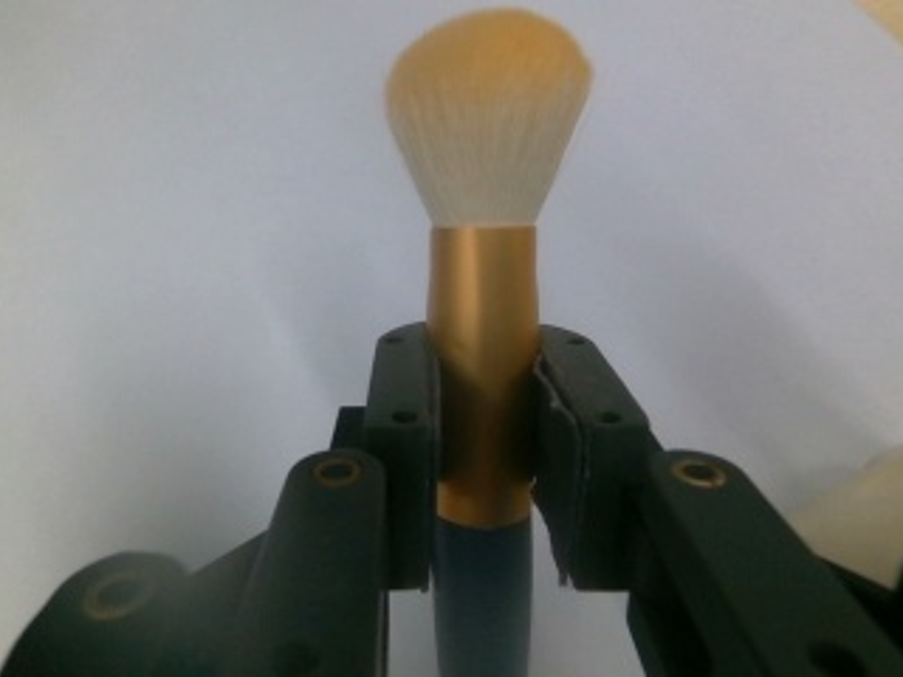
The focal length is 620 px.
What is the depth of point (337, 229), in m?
0.212
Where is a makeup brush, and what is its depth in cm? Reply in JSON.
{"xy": [486, 159], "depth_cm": 7.0}
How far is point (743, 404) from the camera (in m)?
0.189
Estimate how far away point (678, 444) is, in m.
0.184
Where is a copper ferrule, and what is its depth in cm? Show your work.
Position in the image: (481, 306)
Opposite edges: (482, 227), (482, 526)
Apparent size = 526 − 227 = 299 px
Physical size ≈ 4.1 cm
Distance = focal length × physical size / apparent size = 620 × 4.1 / 299 = 8.5 cm
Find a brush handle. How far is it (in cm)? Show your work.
Position in the image: (481, 557)
Opposite edges: (435, 598), (529, 598)
Apparent size = 529 − 435 = 94 px
Physical size ≈ 1.3 cm
Distance = focal length × physical size / apparent size = 620 × 1.3 / 94 = 8.6 cm
